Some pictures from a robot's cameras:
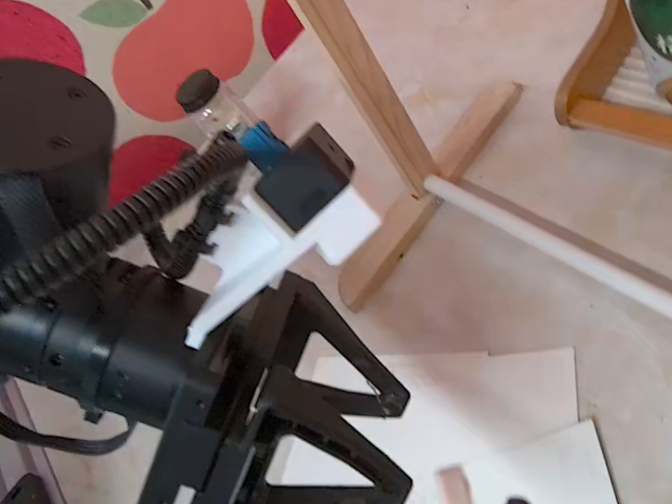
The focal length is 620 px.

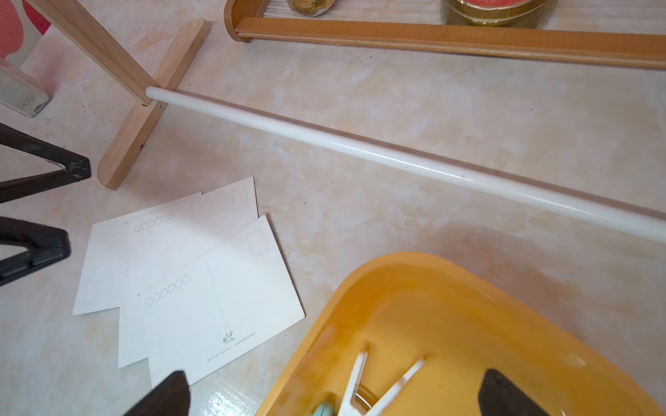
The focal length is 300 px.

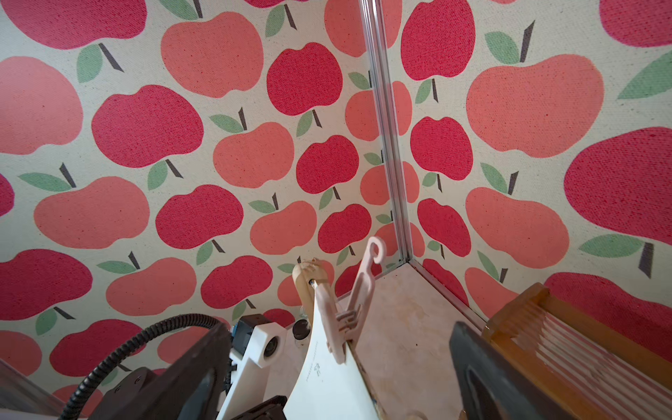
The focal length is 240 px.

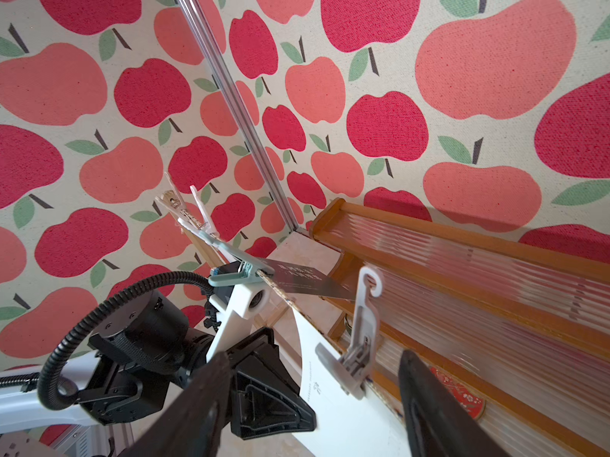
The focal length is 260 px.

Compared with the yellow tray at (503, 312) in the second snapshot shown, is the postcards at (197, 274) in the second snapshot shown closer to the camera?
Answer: No.
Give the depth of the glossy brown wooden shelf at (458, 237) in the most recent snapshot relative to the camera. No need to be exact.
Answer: Approx. 38 cm.
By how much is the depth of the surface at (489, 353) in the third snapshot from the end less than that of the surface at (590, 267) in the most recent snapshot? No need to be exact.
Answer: 10 cm.
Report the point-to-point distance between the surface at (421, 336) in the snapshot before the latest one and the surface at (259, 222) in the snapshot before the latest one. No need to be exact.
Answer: Approx. 50 cm.
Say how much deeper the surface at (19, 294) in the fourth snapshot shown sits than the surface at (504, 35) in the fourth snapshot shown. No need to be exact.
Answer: Approx. 30 cm.
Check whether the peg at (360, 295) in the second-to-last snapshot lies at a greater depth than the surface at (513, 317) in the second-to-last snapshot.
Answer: No.
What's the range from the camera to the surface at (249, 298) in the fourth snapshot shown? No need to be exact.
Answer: Approx. 23 cm.
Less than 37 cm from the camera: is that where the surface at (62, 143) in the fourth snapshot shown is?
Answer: No.
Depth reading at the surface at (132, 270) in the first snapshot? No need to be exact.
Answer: Approx. 28 cm.
